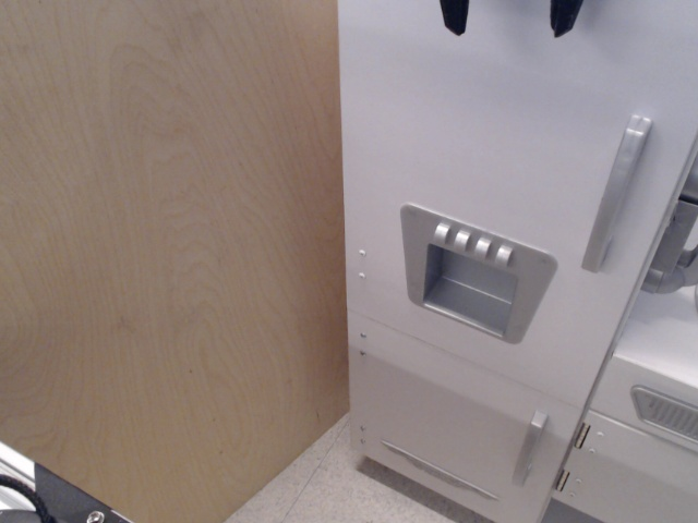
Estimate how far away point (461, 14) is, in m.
0.367
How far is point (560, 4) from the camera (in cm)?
35.3
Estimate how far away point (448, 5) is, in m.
0.364
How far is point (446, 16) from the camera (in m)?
0.371
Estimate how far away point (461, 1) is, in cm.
36.1
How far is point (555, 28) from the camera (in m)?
0.364
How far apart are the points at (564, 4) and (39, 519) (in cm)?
34.6
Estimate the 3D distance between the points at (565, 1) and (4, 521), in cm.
35.6
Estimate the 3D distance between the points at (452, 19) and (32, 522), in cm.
31.8
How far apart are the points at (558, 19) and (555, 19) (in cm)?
0.4
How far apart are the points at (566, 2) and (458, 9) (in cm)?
5.7
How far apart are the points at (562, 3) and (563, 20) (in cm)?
1.0
